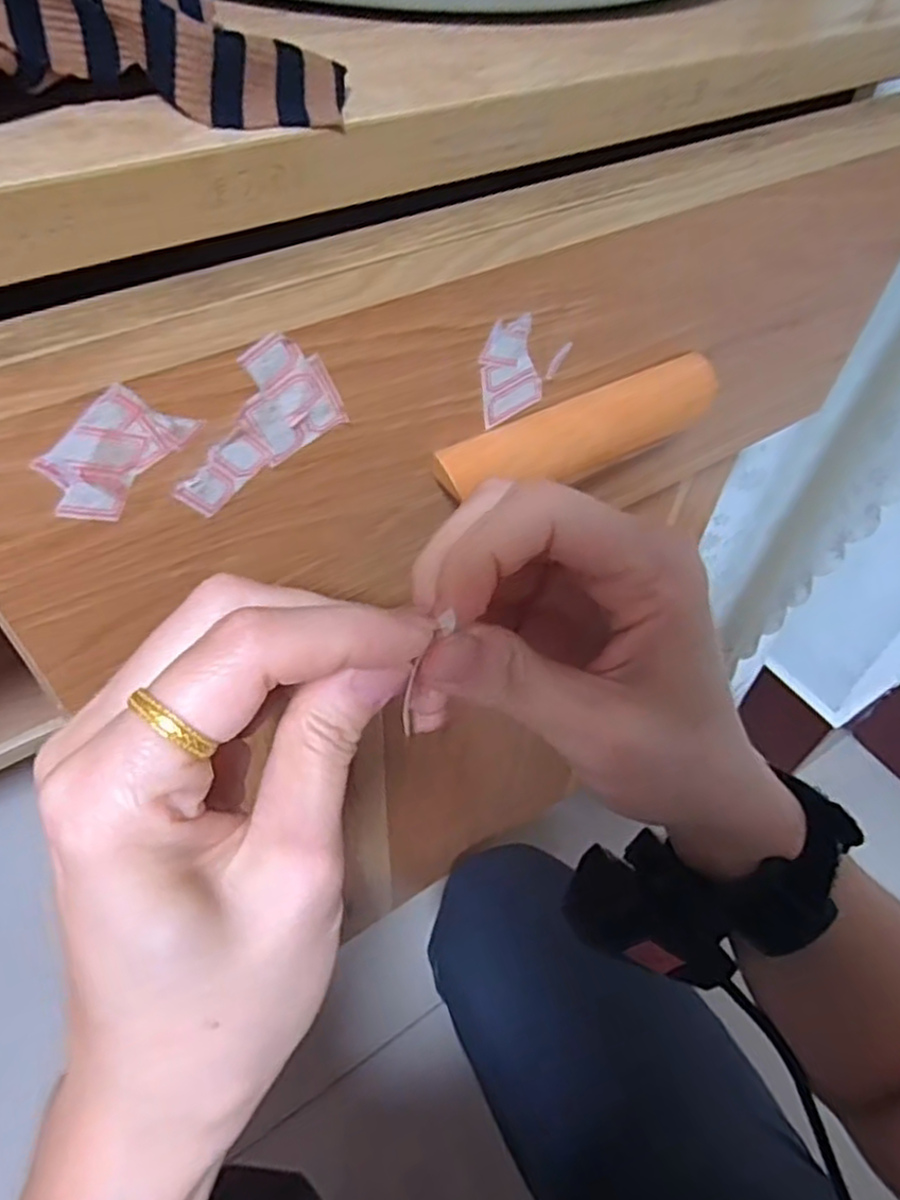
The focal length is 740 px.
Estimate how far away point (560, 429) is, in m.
0.26
